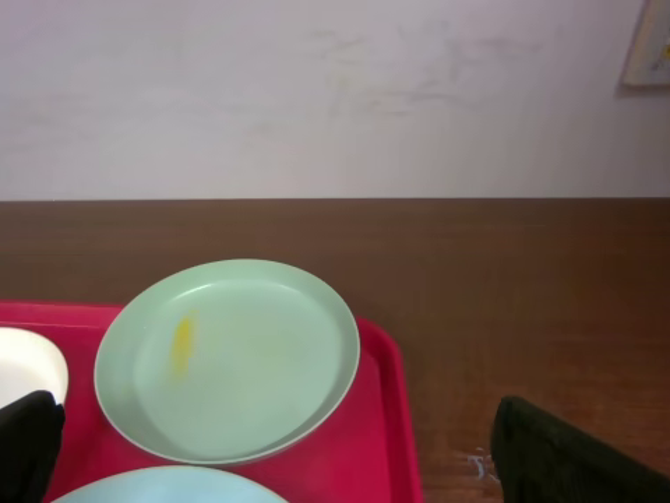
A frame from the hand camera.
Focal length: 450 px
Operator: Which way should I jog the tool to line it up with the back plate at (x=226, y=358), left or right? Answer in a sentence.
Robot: The back plate at (x=226, y=358) lies to the gripper's left.
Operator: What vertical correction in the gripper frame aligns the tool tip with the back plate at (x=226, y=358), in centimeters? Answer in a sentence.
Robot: The up/down move of the end effector in its own frame that lines it up with the back plate at (x=226, y=358) is 14.6 cm down.
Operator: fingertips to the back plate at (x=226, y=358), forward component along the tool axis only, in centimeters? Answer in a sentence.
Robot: Projected onto the approach axis, the distance from the fingertips to the back plate at (x=226, y=358) comes to 20.6 cm.
